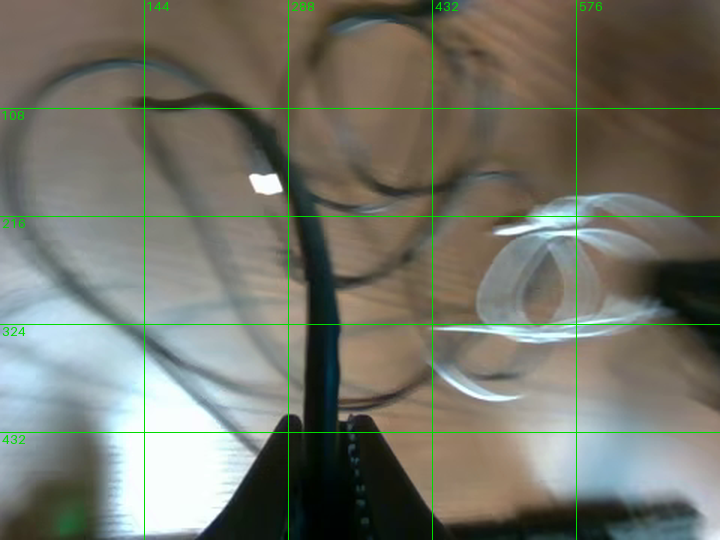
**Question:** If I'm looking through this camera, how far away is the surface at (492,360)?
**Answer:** 436 millimeters.

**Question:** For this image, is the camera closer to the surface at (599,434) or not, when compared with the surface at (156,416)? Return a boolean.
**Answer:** False

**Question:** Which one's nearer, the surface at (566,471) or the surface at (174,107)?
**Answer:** The surface at (174,107).

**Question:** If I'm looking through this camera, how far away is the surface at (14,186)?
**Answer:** 253 millimeters.

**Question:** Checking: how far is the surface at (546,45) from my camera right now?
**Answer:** 386 millimeters.

